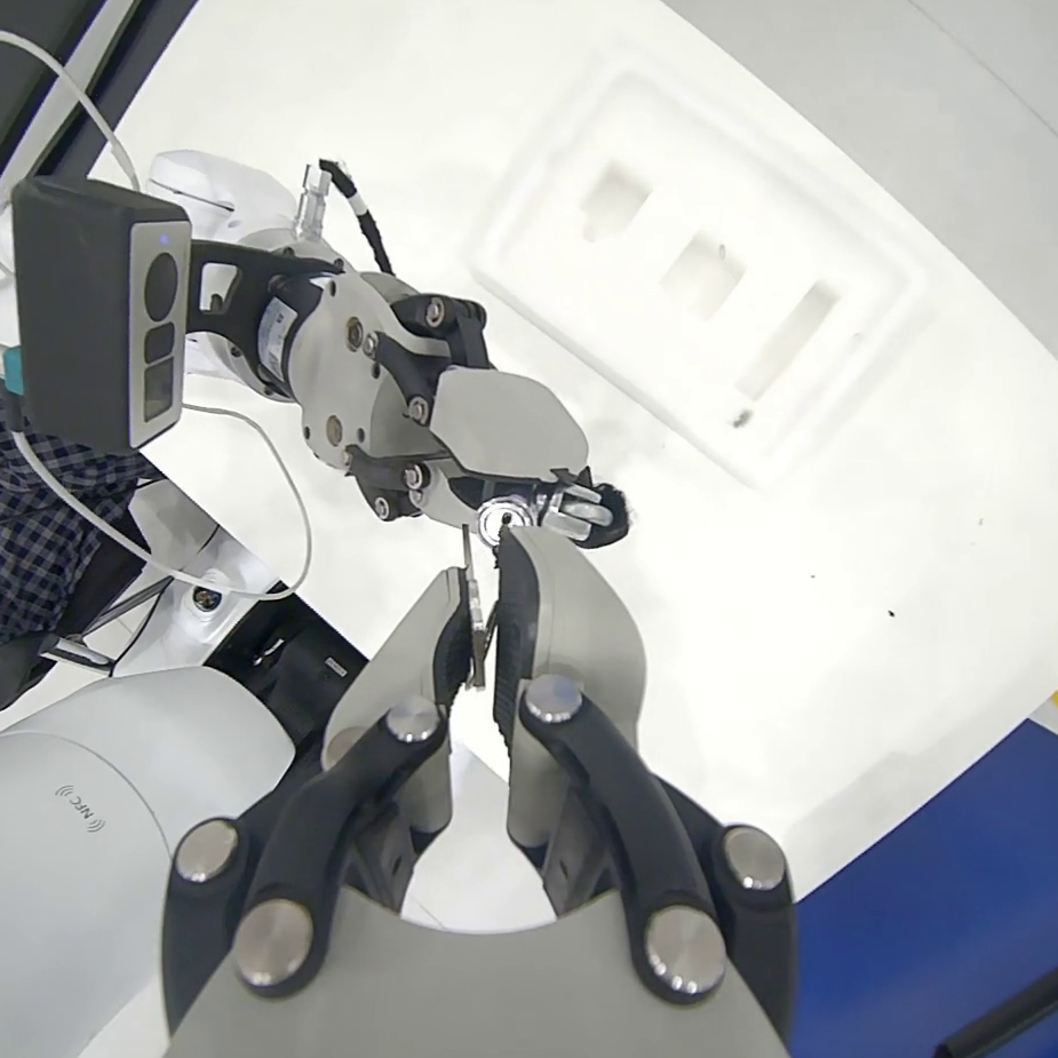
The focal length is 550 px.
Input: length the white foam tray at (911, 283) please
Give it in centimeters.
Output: roughly 33.9 cm
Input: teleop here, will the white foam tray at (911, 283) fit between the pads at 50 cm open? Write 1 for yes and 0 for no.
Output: 1
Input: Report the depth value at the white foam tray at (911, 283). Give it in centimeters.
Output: roughly 39.8 cm
